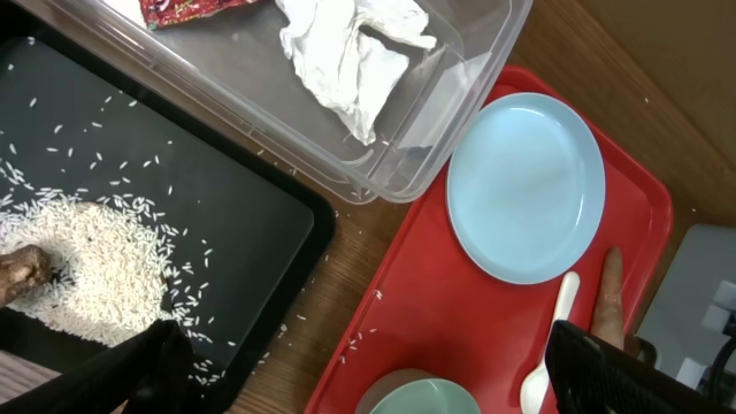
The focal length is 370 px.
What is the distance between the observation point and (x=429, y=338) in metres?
0.354

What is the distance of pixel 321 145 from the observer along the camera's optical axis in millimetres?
313

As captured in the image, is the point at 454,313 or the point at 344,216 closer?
the point at 344,216

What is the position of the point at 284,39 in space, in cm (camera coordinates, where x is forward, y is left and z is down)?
(28.0, 6.4, -12.7)

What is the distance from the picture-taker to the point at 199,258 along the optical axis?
291mm

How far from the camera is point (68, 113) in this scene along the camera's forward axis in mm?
262

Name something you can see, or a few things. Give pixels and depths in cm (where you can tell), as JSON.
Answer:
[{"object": "black tray", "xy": [231, 196], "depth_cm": 29.7}, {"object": "pale green bowl", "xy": [420, 401]}, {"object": "pale blue plate", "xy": [526, 186], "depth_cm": 37.5}]

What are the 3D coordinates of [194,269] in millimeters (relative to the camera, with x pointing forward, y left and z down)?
(290, 136, 48)

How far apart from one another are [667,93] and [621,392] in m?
0.511

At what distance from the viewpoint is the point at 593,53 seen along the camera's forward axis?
40.3 cm

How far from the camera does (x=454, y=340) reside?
1.188 feet

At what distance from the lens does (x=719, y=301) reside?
0.392 meters

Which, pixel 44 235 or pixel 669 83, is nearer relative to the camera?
pixel 44 235

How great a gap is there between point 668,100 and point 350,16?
40.2cm

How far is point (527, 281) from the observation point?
0.365m

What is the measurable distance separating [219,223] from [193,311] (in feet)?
0.233

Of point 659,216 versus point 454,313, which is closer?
point 454,313

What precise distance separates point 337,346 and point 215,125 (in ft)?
0.693
